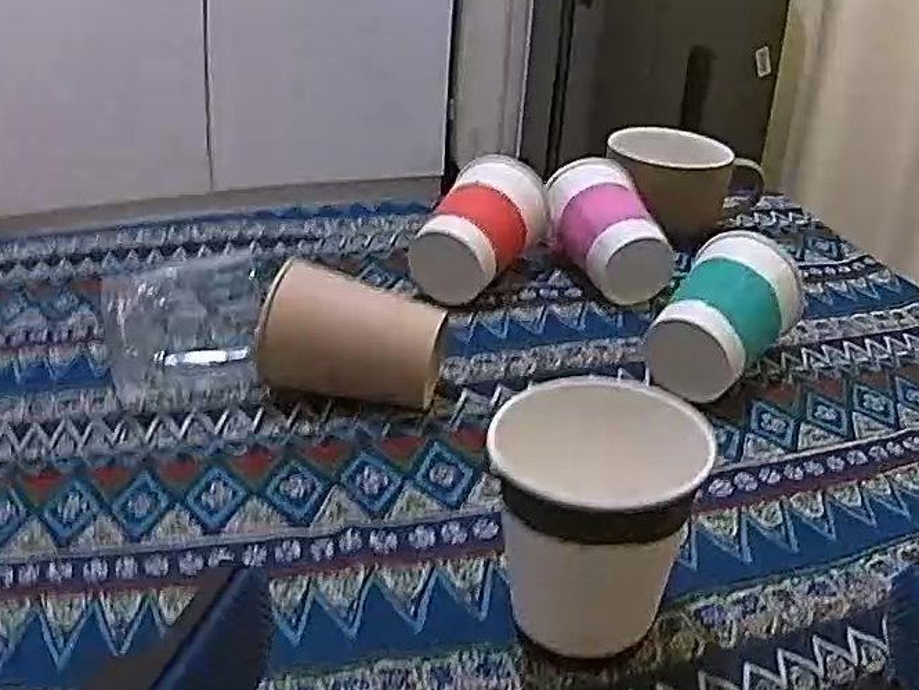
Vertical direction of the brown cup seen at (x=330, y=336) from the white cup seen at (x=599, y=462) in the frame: up
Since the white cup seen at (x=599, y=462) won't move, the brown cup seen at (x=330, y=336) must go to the right in the image to meet it.
